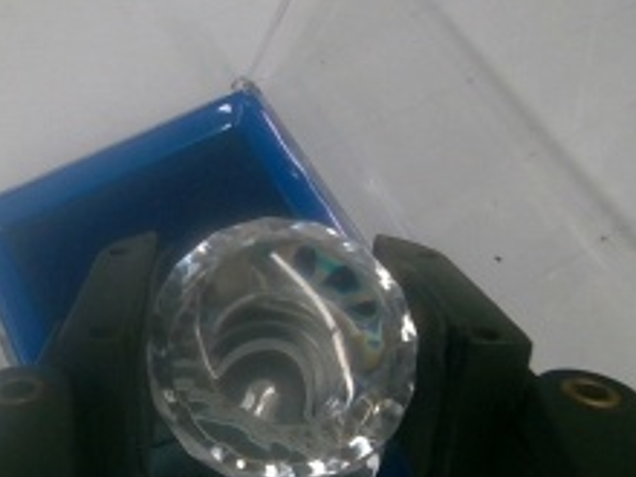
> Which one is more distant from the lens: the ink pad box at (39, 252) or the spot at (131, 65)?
the spot at (131, 65)
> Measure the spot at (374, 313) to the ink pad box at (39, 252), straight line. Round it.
approx. 10 centimetres
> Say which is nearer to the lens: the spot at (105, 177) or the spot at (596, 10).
the spot at (105, 177)
